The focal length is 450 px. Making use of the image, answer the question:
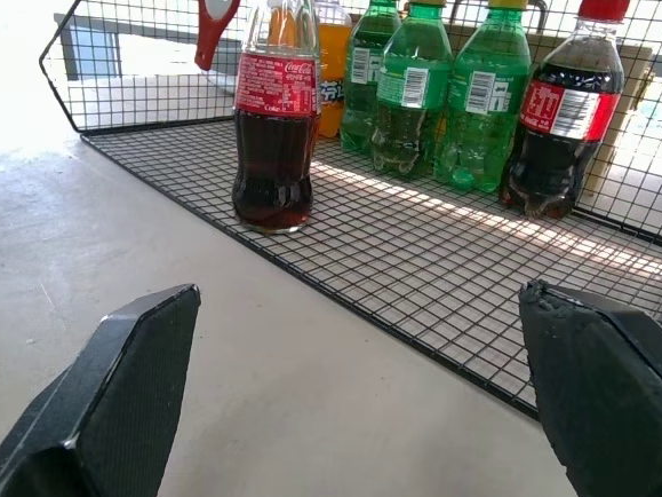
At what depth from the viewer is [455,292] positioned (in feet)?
0.85

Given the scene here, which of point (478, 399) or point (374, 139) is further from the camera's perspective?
point (374, 139)

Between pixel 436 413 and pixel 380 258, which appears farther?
pixel 380 258

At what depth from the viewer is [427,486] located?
148 mm

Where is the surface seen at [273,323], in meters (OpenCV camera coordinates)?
(-0.028, 0.036, 0.217)

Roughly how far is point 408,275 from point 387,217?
88 millimetres

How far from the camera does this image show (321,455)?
154mm

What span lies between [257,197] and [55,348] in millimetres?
154

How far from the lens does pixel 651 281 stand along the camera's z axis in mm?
299

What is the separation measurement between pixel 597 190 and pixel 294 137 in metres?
0.29

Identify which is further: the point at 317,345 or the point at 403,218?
the point at 403,218

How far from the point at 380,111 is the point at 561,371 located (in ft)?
1.19

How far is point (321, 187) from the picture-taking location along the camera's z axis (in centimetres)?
39.5

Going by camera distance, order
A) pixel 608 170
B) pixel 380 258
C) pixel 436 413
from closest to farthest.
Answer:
pixel 436 413
pixel 380 258
pixel 608 170

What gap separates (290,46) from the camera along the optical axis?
0.27 meters

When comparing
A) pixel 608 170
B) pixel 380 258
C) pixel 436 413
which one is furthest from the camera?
pixel 608 170

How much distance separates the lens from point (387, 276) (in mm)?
268

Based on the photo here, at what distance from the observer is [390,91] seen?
397 mm

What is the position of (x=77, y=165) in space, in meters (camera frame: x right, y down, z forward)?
(-0.219, -0.072, 0.380)

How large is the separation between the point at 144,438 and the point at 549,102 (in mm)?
362

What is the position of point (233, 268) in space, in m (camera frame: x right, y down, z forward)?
(-0.056, 0.012, 0.260)

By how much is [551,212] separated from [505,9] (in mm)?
162

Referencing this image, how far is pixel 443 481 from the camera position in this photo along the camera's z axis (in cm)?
14.9
